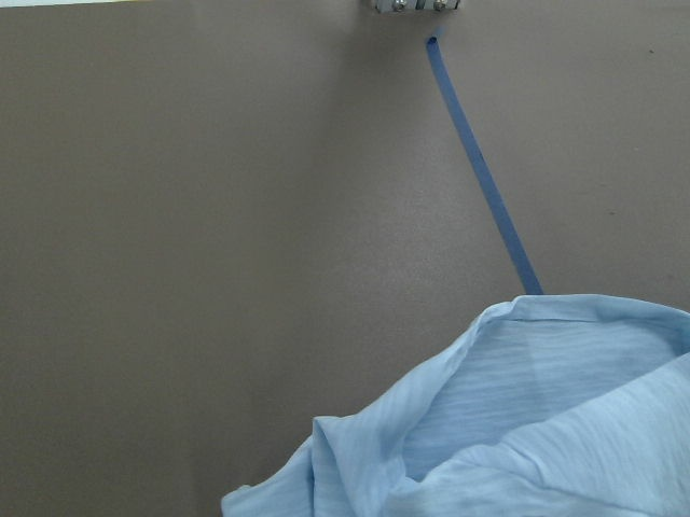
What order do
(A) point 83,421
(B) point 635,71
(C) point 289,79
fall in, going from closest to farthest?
(A) point 83,421 < (C) point 289,79 < (B) point 635,71

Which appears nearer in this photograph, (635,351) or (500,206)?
(635,351)

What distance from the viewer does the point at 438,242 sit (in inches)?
11.24

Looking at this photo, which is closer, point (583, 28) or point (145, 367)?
point (145, 367)

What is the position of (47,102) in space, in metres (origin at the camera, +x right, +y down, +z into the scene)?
(-0.175, -0.093, 0.293)

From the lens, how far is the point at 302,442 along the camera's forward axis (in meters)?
0.226

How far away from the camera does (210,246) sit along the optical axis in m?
0.265

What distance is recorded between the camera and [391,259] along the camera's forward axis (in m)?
0.276

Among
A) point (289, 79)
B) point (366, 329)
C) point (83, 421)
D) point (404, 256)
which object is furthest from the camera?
point (289, 79)

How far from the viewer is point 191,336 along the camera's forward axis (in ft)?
0.792

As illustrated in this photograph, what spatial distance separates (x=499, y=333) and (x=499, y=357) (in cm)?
1.3

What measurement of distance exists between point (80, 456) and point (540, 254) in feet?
0.836

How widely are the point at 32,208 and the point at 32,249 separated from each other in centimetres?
2.5

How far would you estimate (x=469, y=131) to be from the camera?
32.8 cm

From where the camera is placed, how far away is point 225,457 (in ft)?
0.718

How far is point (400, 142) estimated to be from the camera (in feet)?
1.037

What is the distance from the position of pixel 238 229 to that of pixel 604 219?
0.222 metres

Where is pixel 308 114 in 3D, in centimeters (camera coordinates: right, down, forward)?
(-2.3, -9.3, 31.6)

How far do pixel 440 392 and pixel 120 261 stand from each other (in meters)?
0.173

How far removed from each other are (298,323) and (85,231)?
0.395 ft

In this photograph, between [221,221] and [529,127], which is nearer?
[221,221]

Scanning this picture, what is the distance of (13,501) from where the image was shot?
201 millimetres

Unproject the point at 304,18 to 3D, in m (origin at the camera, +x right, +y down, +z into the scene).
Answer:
(-0.029, -0.173, 0.356)
